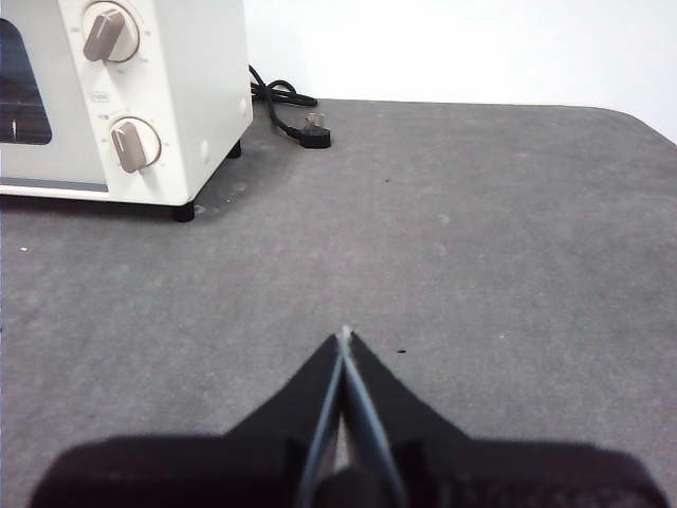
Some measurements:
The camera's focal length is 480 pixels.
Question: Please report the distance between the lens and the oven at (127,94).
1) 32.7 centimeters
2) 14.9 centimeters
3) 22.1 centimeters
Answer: 1) 32.7 centimeters

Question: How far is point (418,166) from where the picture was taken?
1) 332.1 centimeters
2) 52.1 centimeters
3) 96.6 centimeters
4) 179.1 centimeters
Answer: 2) 52.1 centimeters

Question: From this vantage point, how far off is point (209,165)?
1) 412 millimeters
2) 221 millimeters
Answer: 1) 412 millimeters

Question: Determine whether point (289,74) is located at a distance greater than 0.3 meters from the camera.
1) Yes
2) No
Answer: 1) Yes

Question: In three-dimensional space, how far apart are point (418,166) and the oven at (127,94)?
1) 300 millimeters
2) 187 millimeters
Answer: 1) 300 millimeters

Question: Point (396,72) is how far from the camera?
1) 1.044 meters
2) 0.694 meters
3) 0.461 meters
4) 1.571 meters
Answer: 2) 0.694 meters

